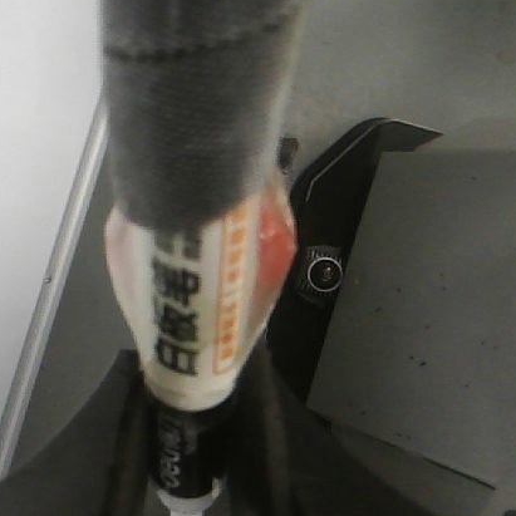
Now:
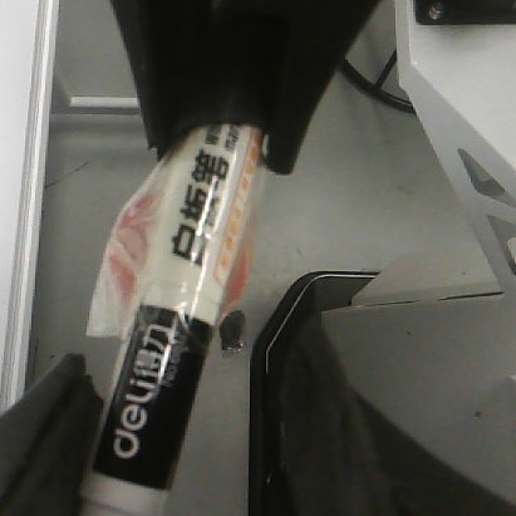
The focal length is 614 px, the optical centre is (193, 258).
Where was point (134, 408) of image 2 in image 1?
moved
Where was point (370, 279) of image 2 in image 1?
[440, 134]
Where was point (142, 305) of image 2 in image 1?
moved
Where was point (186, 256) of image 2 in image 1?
moved
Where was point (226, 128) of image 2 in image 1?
moved
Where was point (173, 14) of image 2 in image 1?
moved
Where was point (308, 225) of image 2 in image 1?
[390, 69]
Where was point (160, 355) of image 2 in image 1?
moved
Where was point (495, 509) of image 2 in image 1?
on the gripper
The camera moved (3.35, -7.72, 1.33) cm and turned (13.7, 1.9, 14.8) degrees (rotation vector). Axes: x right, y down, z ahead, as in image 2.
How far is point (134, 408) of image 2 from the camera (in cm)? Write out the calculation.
In image 1: it moved, so can't triangulate
Depth by eye ≈ 10.3 cm
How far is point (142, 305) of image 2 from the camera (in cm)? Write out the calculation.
In image 1: it moved, so can't triangulate
Depth by eye ≈ 10.9 cm
